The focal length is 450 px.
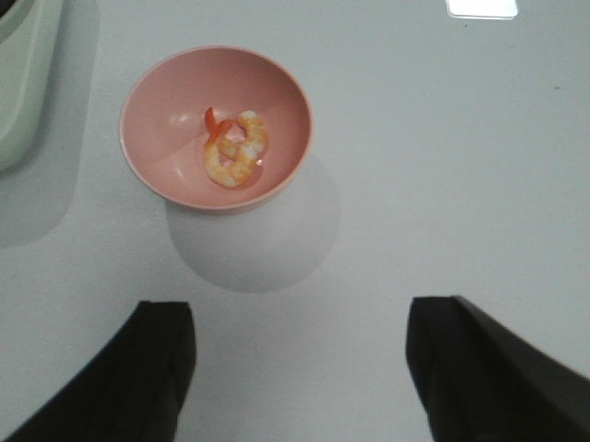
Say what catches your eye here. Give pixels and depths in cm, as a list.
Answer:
- curled shrimp (236,148): 35.8 cm
- pink bowl (162,110): 34.8 cm

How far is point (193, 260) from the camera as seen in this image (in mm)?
342

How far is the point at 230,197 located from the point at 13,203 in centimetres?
16.6

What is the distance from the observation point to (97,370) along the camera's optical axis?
0.085m

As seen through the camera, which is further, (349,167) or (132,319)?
(349,167)

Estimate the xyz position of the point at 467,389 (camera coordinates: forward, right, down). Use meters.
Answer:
(0.085, 0.032, 0.033)

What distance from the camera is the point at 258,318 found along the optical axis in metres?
0.328

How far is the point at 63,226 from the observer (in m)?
0.347

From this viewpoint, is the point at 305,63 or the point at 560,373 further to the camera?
the point at 305,63

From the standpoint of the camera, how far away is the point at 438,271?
347 mm

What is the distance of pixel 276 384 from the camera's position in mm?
312

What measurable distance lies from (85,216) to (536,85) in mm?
405

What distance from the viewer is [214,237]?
0.349 m

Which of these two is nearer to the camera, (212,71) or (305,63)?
(212,71)

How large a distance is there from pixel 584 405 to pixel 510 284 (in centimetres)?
29.9

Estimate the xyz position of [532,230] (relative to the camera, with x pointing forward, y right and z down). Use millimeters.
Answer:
(362, 190, 16)

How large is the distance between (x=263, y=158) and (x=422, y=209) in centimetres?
13.4

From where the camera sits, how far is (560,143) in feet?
1.296
